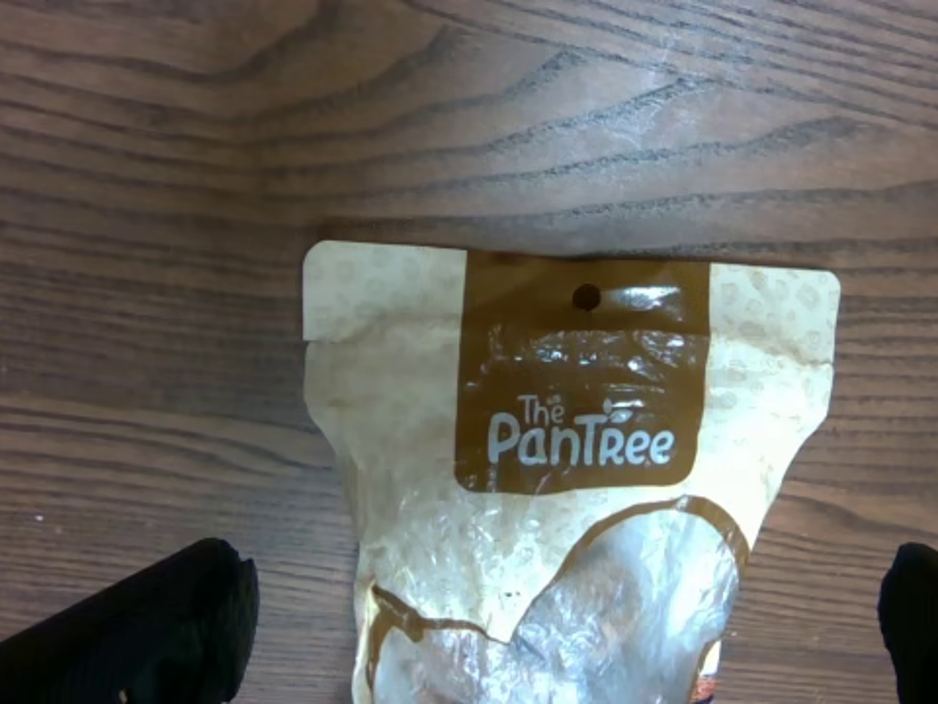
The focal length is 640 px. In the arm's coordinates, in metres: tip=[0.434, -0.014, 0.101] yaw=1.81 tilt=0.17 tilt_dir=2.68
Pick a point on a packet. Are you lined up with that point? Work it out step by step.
Packet: pixel (569, 407)
Going straight down, the gripper lands at: (512, 383)
Gap right in the image ≈ 0.016 m
Gap up in the image ≈ -0.007 m
Image right, in the arm's axes = (cos(yaw), sin(yaw)) = (cos(1.81), sin(1.81)) = (-0.237, 0.972)
Image up, in the arm's axes = (-sin(yaw), cos(yaw)) = (-0.972, -0.237)
Move = gap right × image right + gap up × image up = 0.016 × (-0.237, 0.972) + (-0.007) × (-0.972, -0.237) = (0.003, 0.017) m
Goal = tip + move = (0.434, -0.014) + (0.003, 0.017) = (0.437, 0.003) m
Length of the move = √(0.003² + 0.017²) = 0.017 m
Lined up (within 0.02 m)? 0.017 < 0.02, so yes
